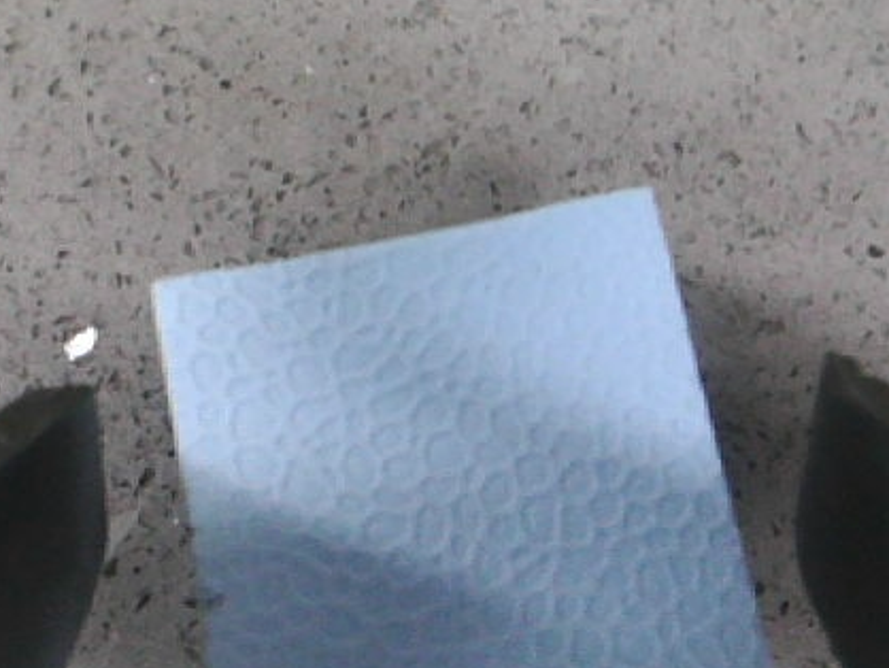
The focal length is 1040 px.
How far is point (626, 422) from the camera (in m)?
0.118
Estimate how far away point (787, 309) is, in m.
0.187
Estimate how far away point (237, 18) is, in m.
0.189
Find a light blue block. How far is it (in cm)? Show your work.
Location: (466, 541)
Edge pixels: (195, 553), (717, 453)
Apparent size = sqrt((717 - 195)^2 + (553 - 453)^2) = 531 px
Physical size: about 5.8 cm
Distance from the camera = focal length * physical size / apparent size = 1040 * 5.8 / 531 = 11.4 cm
